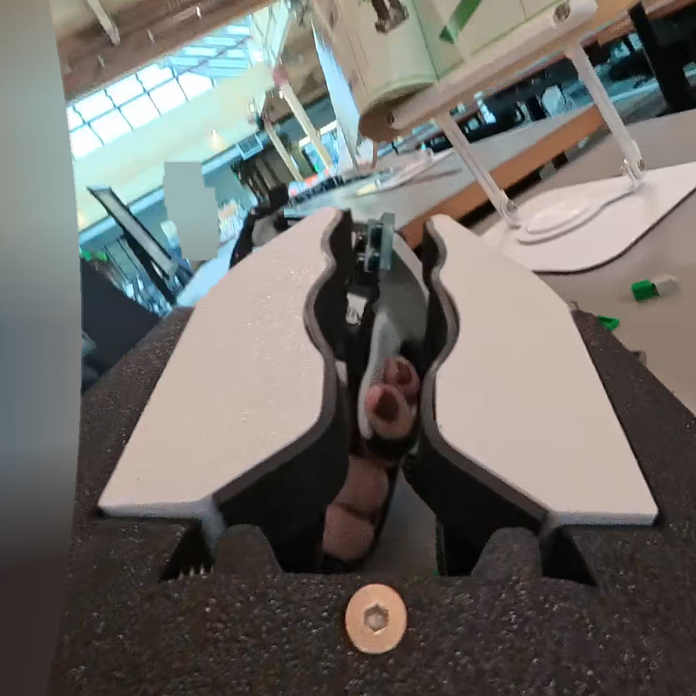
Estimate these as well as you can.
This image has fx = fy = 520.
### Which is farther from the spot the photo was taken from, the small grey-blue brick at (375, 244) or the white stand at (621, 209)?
The white stand

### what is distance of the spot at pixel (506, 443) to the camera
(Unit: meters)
0.072 meters

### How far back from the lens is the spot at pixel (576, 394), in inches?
3.1 inches

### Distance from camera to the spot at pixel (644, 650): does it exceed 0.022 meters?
Yes

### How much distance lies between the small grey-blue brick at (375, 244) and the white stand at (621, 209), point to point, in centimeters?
35.7 centimeters

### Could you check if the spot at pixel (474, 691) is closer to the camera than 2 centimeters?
No

